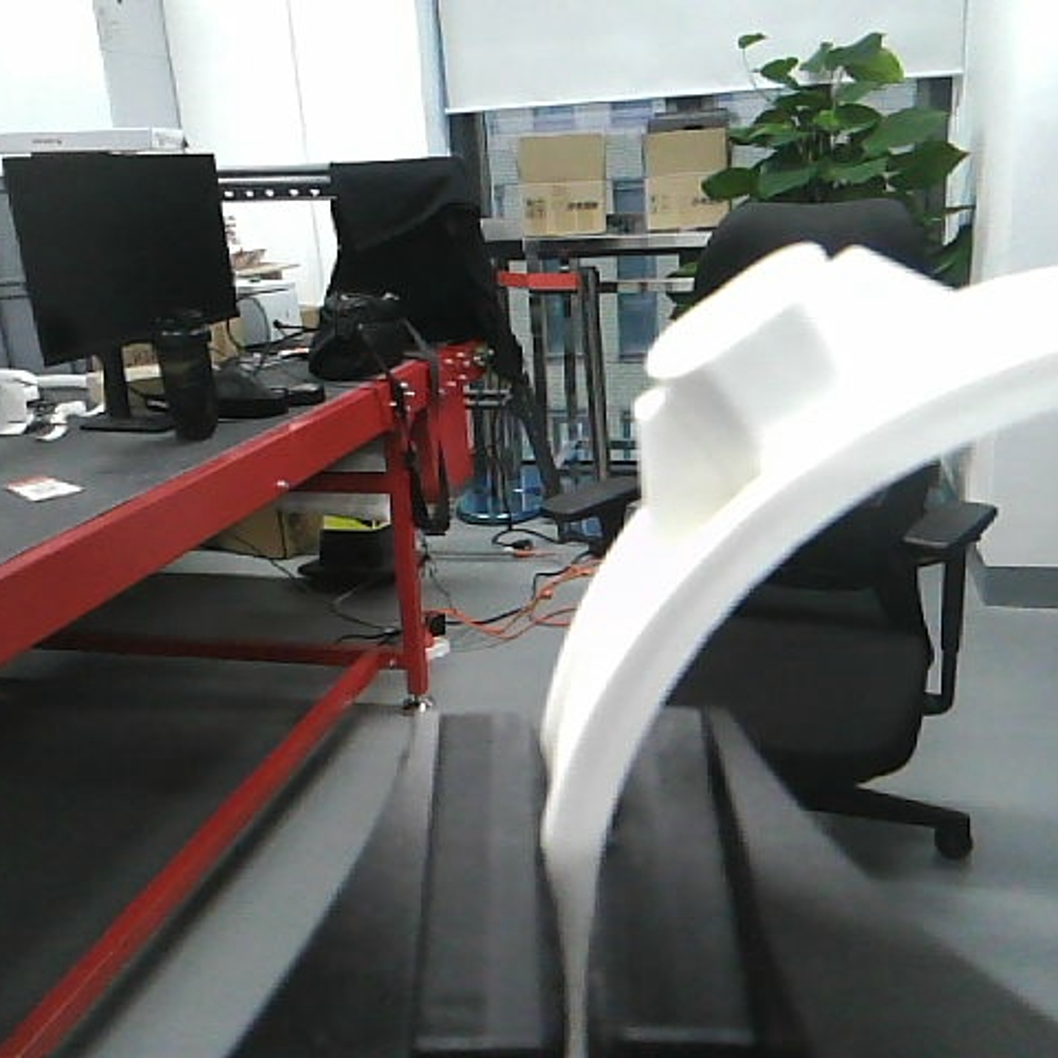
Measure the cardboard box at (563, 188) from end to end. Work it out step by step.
Actual size ~ 28.8 cm
Opposite edges: (563, 135), (563, 234)
Apparent size = 234 - 135 = 99 px
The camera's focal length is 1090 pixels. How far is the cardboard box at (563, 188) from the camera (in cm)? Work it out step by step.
Depth = focal length * actual size / apparent size = 1090 * 28.8 / 99 = 317.1 cm
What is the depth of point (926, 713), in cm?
168.9
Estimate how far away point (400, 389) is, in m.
2.270
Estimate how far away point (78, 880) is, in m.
1.957
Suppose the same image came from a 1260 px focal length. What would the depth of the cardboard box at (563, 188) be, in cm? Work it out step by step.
Depth = focal length * actual size / apparent size = 1260 * 28.8 / 99 = 366.5 cm
